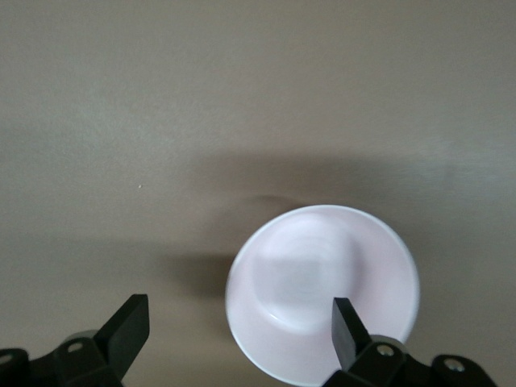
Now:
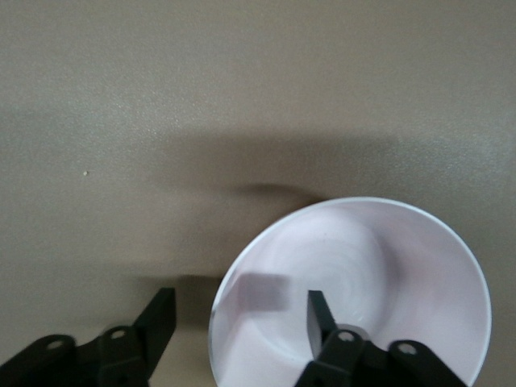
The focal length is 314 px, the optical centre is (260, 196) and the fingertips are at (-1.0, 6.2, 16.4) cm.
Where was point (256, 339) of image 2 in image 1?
[258, 308]
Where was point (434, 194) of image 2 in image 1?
[389, 204]
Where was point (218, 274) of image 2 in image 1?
[231, 256]
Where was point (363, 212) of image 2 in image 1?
[335, 216]
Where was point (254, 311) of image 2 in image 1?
[257, 287]
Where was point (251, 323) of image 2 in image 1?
[255, 296]
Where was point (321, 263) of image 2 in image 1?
[306, 252]
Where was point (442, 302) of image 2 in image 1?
[390, 284]
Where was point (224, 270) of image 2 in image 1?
[235, 253]
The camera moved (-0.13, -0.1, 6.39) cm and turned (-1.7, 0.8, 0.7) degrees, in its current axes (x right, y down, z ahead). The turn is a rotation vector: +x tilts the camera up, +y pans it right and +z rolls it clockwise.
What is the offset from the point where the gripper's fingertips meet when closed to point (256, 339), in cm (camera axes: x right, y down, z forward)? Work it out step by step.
Same point in image 1: (258, 308)
Lens distortion: small
With the camera's turn undone = (258, 308) rotated by (1.7, -0.8, -0.7) degrees = (255, 298)
Shift in y = 298 - 339 = -41 px
Pixels from centre = 298 - 196 = 102 px
Depth = (focal length · move down - pixels from centre · move ahead) / shift = (314 · (-0.1) - 102 · 6.39) / (-41) = (-31.4 - 651.78) / (-41) = -683.18 / (-41) = 16.7 cm
Right of the camera = (x - centre x) · depth / focal length = (256 - 260) · 16.7 / 314 = -0.2 cm
Down from the camera = (y - centre y) · depth / focal length = (339 - 196) · 16.7 / 314 = 7.6 cm
Offset = (right, down, depth) - fingertips = (-0.2, 7.6, 16.7) - (-1.0, 6.2, 16.4) = (0.8, 1.4, 0.3) cm
Is that point where the fingertips would close? maybe
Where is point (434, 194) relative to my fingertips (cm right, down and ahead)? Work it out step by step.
Same point in image 1: (389, 204)
Lens distortion: small
With the camera's turn undone = (389, 204) rotated by (1.7, -0.8, -0.7) degrees = (384, 193)
Shift in x = 384 - 434 = -50 px
Pixels from centre = 384 - 260 = 124 px
Depth = (focal length · move right - pixels from centre · move ahead) / shift = (314 · (-0.13) - 124 · 6.39) / (-50) = (-40.82 - 792.36) / (-50) = -833.18 / (-50) = 16.7 cm
Right of the camera = (x - centre x) · depth / focal length = (434 - 260) · 16.7 / 314 = 9.3 cm
Down from the camera = (y - centre y) · depth / focal length = (194 - 196) · 16.7 / 314 = -0.1 cm
Offset = (right, down, depth) - fingertips = (9.3, -0.1, 16.7) - (-1.0, 6.2, 16.4) = (10.3, -6.3, 0.3) cm
Is that point where the fingertips would close? no
